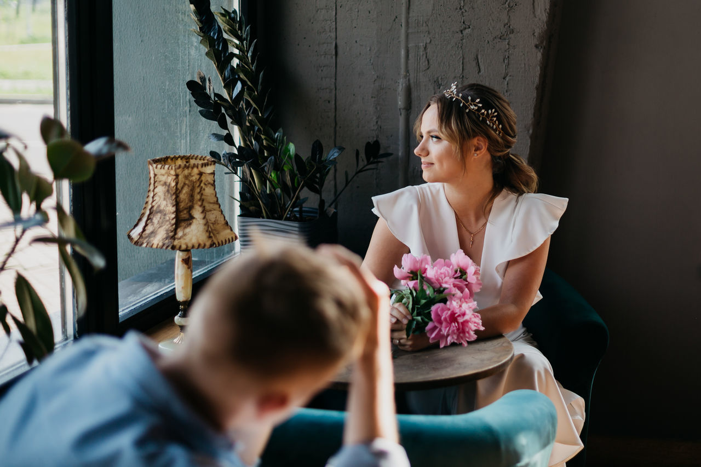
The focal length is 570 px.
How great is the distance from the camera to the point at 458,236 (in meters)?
2.20

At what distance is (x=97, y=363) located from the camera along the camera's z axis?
0.59 meters

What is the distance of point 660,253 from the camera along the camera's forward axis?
8.65 ft

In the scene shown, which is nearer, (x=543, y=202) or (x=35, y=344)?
(x=35, y=344)

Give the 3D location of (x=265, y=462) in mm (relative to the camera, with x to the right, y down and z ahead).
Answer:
(-168, 451, 1132)

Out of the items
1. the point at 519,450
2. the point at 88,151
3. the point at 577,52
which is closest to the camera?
the point at 88,151

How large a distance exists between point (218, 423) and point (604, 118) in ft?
8.19

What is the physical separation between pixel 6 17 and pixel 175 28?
2.80ft

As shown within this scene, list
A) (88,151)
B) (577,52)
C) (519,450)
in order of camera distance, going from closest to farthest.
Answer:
(88,151), (519,450), (577,52)

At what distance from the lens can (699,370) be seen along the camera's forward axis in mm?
2689

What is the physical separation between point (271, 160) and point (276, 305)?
1.78 meters

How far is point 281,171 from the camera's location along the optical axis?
243 centimetres

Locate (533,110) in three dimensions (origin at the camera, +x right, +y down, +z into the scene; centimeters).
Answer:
(79, -53, 247)

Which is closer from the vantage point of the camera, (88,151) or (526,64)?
(88,151)

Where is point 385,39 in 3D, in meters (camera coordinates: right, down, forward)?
(0.16, -0.89, 2.62)

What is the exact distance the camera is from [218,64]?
2.22m

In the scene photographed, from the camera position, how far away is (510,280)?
6.63 feet

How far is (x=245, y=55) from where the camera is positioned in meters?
2.40

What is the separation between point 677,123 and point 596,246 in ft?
2.08

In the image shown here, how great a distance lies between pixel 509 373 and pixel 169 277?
132 cm

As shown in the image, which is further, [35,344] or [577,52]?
[577,52]

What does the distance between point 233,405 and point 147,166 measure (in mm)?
1617

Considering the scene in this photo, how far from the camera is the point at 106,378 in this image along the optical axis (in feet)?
1.81
